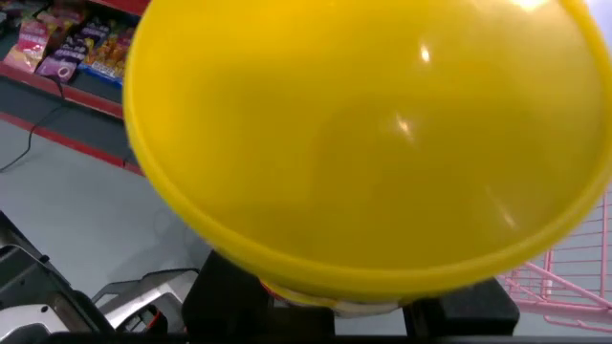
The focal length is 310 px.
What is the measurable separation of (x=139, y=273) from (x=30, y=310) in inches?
31.89

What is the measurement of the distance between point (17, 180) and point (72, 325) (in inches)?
50.26

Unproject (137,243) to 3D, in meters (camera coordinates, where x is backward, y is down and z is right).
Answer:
(-1.177, 0.259, -0.625)

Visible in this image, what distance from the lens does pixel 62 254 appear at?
3.832 ft

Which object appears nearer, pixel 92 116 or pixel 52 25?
pixel 52 25

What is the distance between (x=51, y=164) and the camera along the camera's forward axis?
4.295ft

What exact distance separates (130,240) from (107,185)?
0.258m

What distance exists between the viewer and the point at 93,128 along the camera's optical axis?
1297 mm

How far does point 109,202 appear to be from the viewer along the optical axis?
4.068 feet

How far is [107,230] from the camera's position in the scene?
1.197m

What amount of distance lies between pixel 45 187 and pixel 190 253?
68.5cm

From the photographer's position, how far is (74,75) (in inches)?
35.92

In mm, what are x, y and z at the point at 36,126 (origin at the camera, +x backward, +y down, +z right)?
(-1316, -198, -1119)

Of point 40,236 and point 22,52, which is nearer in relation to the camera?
point 22,52

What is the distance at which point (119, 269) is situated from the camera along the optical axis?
1.140 meters

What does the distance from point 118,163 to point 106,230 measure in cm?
26.6

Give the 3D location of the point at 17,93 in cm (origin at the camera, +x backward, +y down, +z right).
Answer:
(-138.4, -35.5, -125.8)

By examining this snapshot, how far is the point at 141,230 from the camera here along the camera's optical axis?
119.5cm

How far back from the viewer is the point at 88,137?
1.284 meters

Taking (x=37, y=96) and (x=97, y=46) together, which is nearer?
(x=97, y=46)

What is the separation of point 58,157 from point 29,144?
0.486 ft
